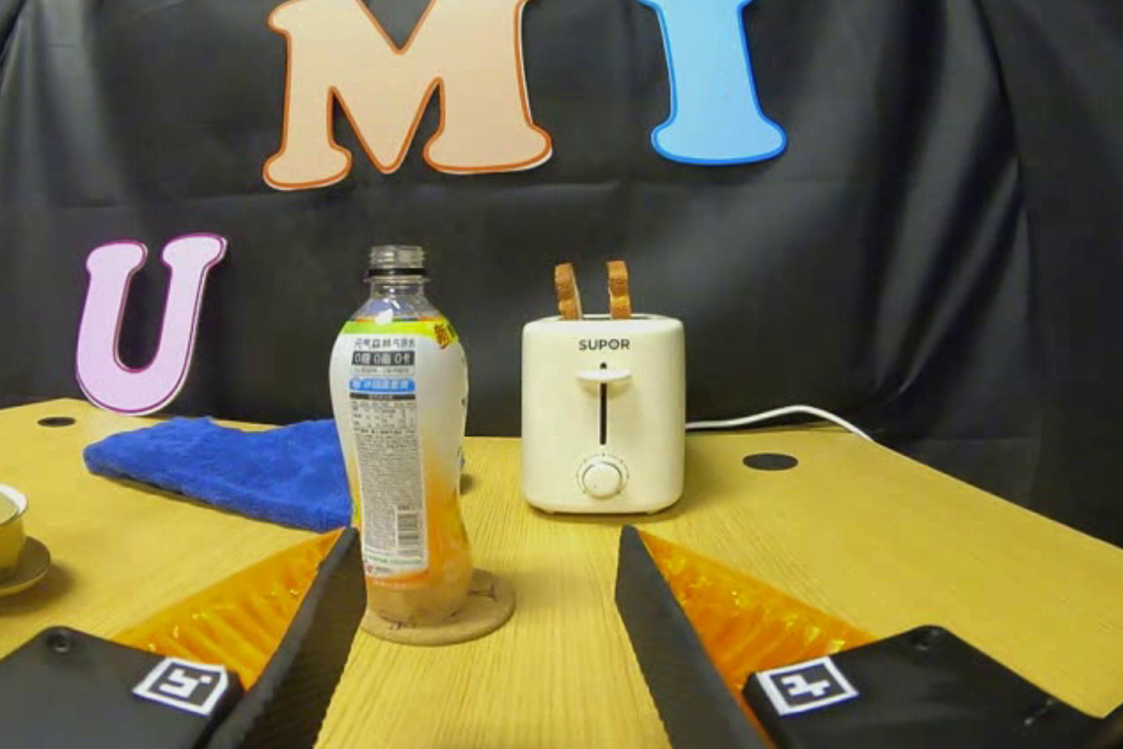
Putting the white toaster and the bottle at (396, 357) in a lunchbox without changing their sideways order in the image, on which side does the white toaster end up: right or left?
[a] right [b] left
Answer:
[a]
Which side of the bottle at (396, 357), left or right as the camera sees it, would you poke so that it slides closer to the white toaster?
[a] right [b] left
Answer:
[b]
Judging sizes from this photo as if everything were the same distance away, would you overestimate or underestimate the size of the bottle at (396, 357) relative to the white toaster?
[a] overestimate [b] underestimate
Answer:
[a]
If the two objects were actually the same size, which would look smaller in the image, the white toaster or the bottle at (396, 357)?
[a] the bottle [b] the white toaster
Answer:
[b]
